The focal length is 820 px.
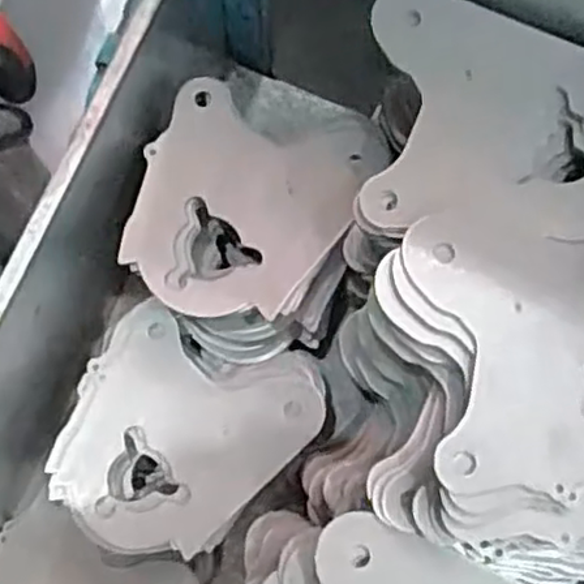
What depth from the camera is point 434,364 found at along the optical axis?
405mm

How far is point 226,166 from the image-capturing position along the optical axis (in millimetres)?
491

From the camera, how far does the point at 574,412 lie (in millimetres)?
397

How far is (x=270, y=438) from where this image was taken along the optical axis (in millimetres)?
513

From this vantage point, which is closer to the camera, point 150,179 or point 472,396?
point 472,396

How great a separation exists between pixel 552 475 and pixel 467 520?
46 millimetres

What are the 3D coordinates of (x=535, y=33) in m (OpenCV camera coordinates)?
(0.132, -0.141, 0.449)

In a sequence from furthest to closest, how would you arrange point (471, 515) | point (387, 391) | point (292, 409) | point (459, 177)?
point (292, 409) → point (387, 391) → point (459, 177) → point (471, 515)

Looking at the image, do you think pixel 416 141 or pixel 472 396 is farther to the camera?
pixel 416 141

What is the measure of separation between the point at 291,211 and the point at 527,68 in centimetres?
15.2

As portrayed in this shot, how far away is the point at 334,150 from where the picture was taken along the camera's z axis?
1.639ft

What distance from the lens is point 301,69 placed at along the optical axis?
63.9 centimetres

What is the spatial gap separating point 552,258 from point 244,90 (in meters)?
0.323

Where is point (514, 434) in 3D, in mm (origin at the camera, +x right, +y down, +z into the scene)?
(105, 67, 387)

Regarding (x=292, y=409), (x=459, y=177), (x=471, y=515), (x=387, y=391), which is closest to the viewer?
(x=471, y=515)

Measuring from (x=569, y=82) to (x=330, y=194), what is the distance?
0.145 meters

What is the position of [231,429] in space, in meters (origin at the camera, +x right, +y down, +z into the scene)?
(-0.038, 0.086, 0.513)

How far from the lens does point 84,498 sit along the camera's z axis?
1.624 feet

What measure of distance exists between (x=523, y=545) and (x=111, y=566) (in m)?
0.279

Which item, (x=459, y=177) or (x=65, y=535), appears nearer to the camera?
(x=459, y=177)

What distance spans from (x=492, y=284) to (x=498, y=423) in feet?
0.223

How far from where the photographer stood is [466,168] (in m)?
0.428

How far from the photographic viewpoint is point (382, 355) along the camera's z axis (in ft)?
1.479
